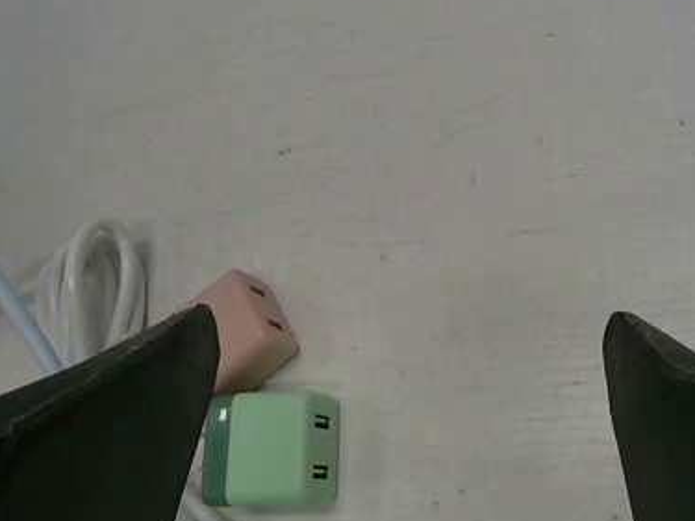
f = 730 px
Quick sanity check: the green adapter at 273,451 more than 52 centimetres out from the camera? -> No.
From where this photo was taken, how far away is the pink adapter at 245,330? No need to be exact. Write numbers in words. -> Twenty-nine centimetres.
how far away is the spot at pixel 416,28 from the camera in this shot
No need to be exact. Write numbers in words. -> Thirty-two centimetres.
I'd like to know the distance between the green adapter at 273,451 and the spot at pixel 416,190. No need to be exact. Write numbers in words. -> Twelve centimetres.
Would you say the spot at pixel 2,468 lies more than 5 centimetres from where the camera is? -> Yes.
What's the distance from my viewpoint to the spot at pixel 52,414? No need to be exact. Write numbers in words. -> Ten centimetres.
Tell me the distance from the viewpoint to the spot at pixel 288,358. No need to be exact. Write numbers in words. -> Thirty centimetres.
Estimate how far the pink adapter at 245,330 lies from the spot at pixel 2,468 in the physical scene. No need to be exact. Write numbers in words. -> Twenty centimetres.
